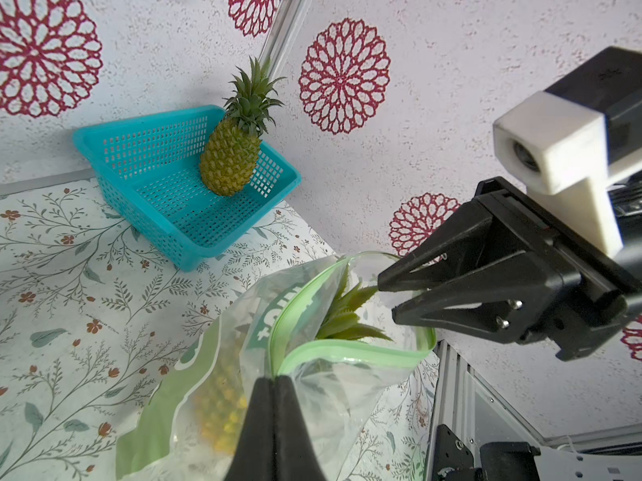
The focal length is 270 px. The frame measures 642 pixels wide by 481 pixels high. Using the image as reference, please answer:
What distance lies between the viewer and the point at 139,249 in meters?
0.385

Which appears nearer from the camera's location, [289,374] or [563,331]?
[289,374]

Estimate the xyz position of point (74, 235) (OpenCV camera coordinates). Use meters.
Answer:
(-0.357, -0.007, 0.338)

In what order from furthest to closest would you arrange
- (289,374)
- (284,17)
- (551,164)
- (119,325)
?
(284,17) → (119,325) → (551,164) → (289,374)

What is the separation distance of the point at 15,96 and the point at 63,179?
13.4 cm

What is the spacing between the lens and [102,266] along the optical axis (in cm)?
33.8

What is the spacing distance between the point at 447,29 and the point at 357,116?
19.8 centimetres

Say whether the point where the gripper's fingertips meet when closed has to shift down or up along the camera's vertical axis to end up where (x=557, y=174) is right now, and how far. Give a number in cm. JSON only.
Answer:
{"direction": "up", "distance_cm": 7.5}

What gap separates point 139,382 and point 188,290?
5.19 inches

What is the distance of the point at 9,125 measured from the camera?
300 millimetres

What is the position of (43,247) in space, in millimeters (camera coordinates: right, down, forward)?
(-372, 8, 307)

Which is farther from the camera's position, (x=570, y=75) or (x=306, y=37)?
(x=306, y=37)

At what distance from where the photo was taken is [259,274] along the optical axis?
493 millimetres

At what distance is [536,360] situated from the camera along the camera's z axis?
2.148 feet

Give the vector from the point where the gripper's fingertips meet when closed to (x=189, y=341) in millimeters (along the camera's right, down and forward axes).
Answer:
(-169, 82, 256)

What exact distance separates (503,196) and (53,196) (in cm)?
55.0

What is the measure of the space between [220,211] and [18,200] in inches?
12.36

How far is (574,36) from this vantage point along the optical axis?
45.4 centimetres

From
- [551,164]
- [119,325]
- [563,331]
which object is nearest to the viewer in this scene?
[551,164]

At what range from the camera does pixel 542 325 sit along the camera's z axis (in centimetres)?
18.0

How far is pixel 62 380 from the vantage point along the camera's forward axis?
0.827ft

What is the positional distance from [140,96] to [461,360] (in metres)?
0.875

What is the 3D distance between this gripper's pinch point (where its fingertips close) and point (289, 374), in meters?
0.007

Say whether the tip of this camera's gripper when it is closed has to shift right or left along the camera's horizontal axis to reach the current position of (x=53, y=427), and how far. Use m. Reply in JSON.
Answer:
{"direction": "left", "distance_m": 0.251}

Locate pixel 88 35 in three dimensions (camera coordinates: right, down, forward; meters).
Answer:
(-0.316, -0.263, 0.318)

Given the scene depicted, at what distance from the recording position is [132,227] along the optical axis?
1.310 ft

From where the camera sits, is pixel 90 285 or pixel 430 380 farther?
pixel 430 380
